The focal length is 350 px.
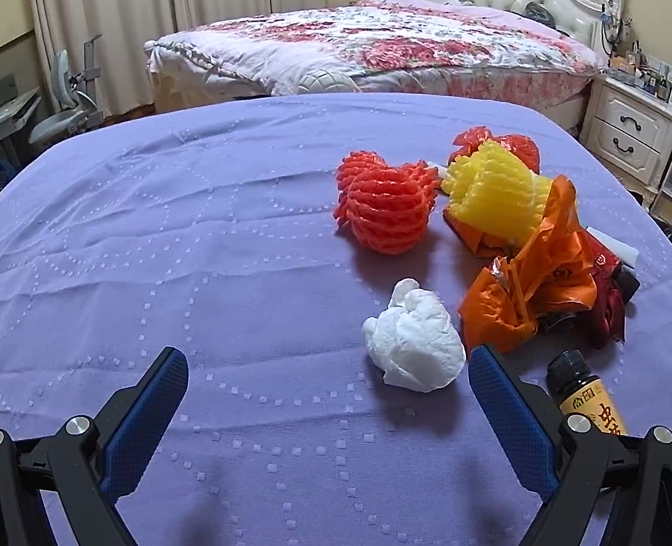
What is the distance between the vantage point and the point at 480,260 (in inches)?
7.86

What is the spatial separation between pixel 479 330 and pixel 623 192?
0.891ft

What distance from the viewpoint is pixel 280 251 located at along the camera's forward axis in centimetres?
21.0

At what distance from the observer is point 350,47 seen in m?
0.588

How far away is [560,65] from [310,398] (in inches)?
56.54

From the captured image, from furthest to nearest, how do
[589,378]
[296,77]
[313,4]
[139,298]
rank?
1. [313,4]
2. [296,77]
3. [139,298]
4. [589,378]

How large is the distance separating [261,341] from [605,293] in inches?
6.98

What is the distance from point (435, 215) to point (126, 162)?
30.8 cm

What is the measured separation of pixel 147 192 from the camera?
0.266 m

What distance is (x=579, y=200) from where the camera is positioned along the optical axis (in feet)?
0.797

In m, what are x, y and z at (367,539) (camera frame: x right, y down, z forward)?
(0.013, 0.100, 0.103)

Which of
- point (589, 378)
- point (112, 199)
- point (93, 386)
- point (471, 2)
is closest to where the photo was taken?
point (589, 378)

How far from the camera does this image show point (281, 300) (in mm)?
183

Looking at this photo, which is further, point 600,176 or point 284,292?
point 600,176

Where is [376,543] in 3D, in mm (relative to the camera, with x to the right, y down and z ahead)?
(16, 101, 102)

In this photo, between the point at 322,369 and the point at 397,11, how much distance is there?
229.1 centimetres

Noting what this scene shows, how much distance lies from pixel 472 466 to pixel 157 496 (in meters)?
0.131

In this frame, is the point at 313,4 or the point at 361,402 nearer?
the point at 361,402

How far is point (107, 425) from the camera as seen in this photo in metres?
0.066

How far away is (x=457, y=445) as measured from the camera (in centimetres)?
12.7

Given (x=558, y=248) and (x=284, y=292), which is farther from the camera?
(x=284, y=292)

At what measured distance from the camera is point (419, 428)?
134 millimetres

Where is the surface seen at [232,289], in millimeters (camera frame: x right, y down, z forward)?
(-57, 10, 189)
